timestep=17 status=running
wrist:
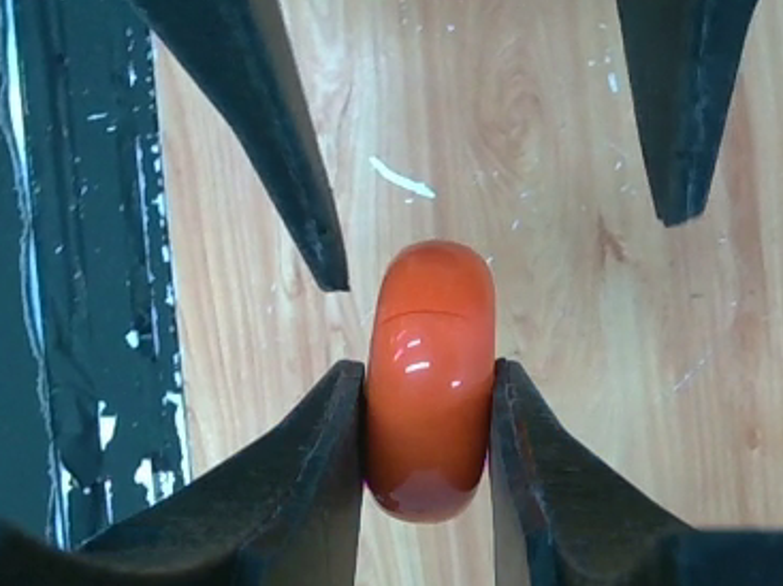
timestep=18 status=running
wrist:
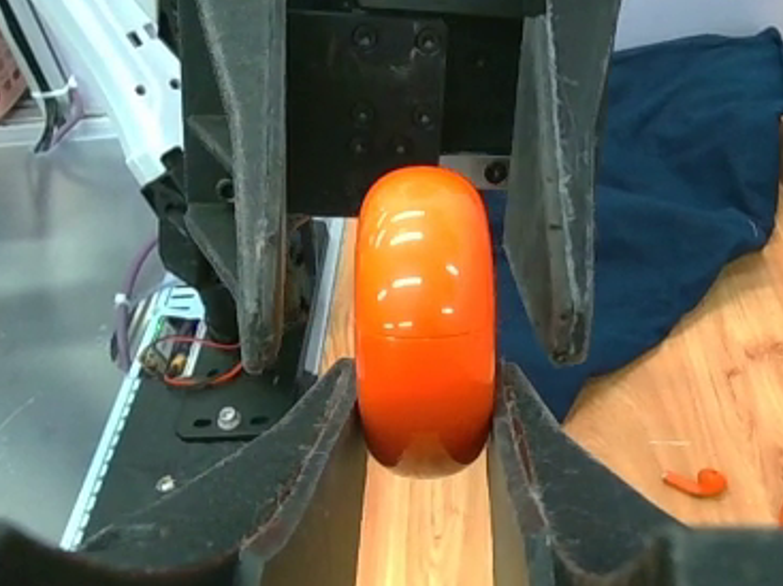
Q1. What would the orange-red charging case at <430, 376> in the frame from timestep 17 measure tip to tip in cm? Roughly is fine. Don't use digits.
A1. five centimetres

